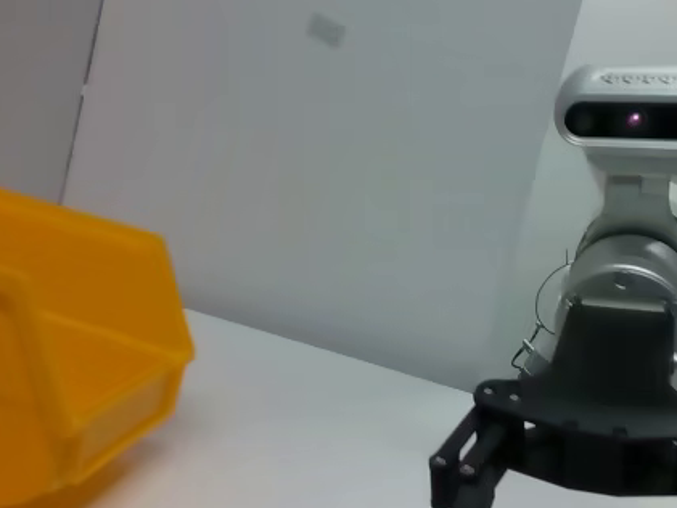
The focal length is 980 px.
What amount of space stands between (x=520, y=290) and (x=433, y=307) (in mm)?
1649

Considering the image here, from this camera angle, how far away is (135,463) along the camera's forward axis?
0.55 m

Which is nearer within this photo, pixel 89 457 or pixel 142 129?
pixel 89 457

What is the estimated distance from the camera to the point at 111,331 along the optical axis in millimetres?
562

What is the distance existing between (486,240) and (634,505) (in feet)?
0.85

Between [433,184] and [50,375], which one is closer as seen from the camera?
[50,375]

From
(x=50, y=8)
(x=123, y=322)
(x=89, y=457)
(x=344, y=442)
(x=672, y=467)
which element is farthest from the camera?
(x=50, y=8)

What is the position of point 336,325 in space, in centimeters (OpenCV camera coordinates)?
(-0.1, 6.3, 86.3)

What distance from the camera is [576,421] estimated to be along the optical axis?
0.40 m

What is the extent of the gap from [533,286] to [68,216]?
2.00 meters

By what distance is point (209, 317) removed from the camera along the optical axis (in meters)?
0.85

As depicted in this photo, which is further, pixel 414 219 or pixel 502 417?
pixel 414 219

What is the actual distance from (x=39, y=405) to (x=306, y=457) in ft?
0.69

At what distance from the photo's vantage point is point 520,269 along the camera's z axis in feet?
8.03

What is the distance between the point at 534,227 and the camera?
2426 mm

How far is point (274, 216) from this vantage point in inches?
33.81

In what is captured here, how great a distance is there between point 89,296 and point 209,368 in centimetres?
17.5

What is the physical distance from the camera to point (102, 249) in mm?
557

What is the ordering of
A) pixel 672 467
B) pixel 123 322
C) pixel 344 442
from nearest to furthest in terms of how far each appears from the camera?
1. pixel 672 467
2. pixel 123 322
3. pixel 344 442

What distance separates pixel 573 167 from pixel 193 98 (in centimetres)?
169.3

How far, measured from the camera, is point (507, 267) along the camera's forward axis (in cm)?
83.3

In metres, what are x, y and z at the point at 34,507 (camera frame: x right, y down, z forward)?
(-0.144, 0.120, 0.481)

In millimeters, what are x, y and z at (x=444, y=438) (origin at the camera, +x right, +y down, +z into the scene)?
(75, 129, 693)
